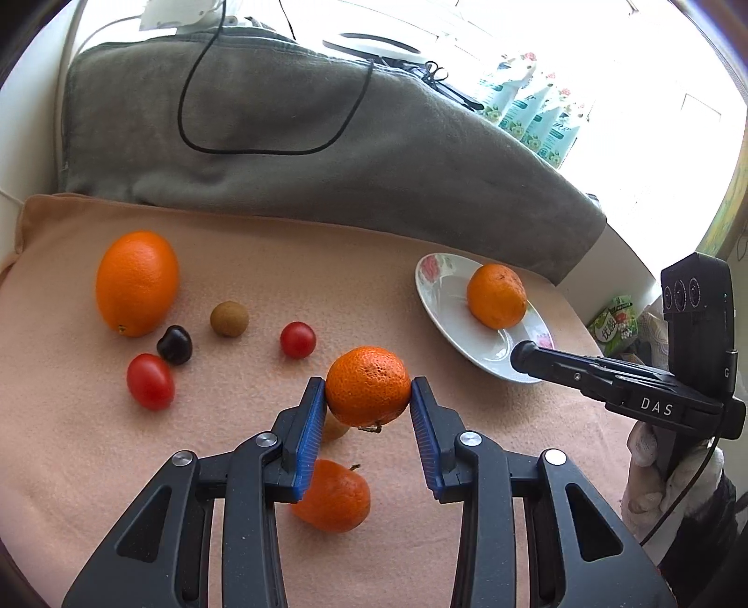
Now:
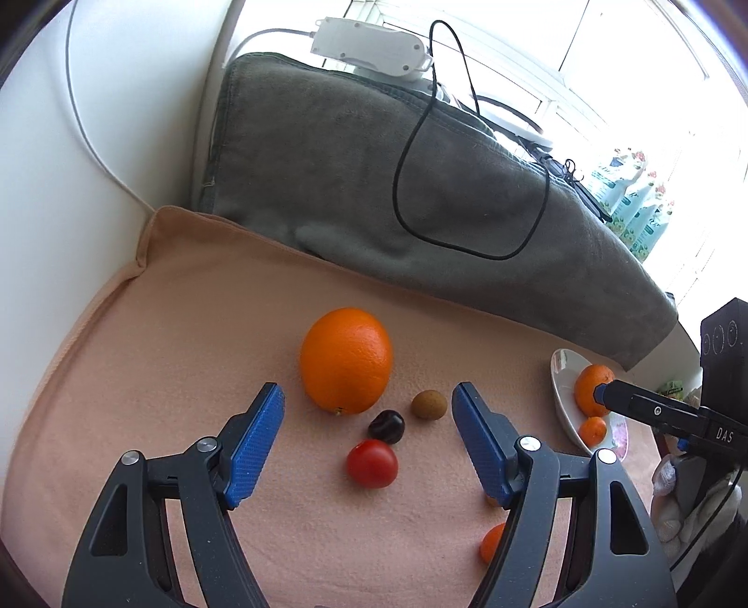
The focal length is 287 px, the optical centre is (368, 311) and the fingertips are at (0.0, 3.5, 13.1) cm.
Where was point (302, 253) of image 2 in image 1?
[135, 205]
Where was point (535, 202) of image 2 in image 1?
[352, 90]
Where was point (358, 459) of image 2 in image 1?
[130, 375]
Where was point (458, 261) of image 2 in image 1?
[273, 170]
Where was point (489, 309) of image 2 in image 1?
[335, 220]
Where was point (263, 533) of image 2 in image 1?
[66, 456]
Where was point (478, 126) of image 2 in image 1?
[264, 35]
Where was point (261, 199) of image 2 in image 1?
[102, 168]
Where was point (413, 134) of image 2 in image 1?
[195, 64]
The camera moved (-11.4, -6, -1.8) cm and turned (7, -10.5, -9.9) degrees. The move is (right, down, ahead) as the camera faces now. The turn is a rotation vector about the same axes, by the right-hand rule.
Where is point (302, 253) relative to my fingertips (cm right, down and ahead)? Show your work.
Same point in image 1: (135, 205)
Lens distortion: too large to triangulate
Estimated depth ≈ 28.7 cm
Right of the camera ≈ -6.8 cm
Down from the camera ≈ -5.9 cm
Offset = (right, down, depth) − fingertips = (-6.8, -5.9, 28.7) − (0.0, 3.5, 13.1) = (-6.8, -9.4, 15.6) cm
If I closed now, would that point be between the fingertips? no
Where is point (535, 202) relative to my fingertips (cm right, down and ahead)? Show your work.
Same point in image 1: (352, 90)
Lens distortion: too large to triangulate
Estimated depth ≈ 24.5 cm
Right of the camera ≈ 17.3 cm
Down from the camera ≈ -11.2 cm
Offset = (right, down, depth) − fingertips = (17.3, -11.2, 24.5) − (0.0, 3.5, 13.1) = (17.3, -14.7, 11.4) cm
If I closed now, would that point be between the fingertips? no
